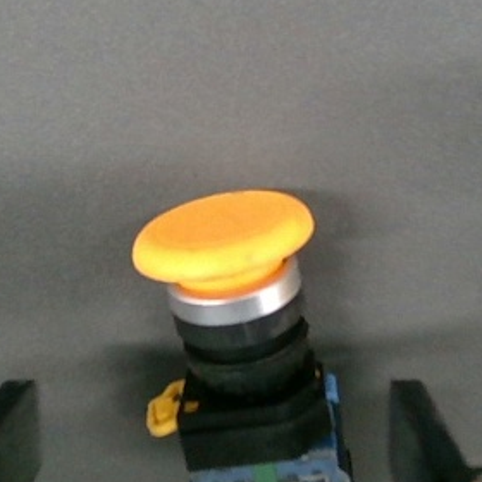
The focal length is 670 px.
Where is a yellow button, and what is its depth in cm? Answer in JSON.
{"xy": [222, 245], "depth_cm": 14.0}
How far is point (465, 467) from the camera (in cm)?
11.5
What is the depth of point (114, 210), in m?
0.164
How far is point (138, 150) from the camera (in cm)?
16.0
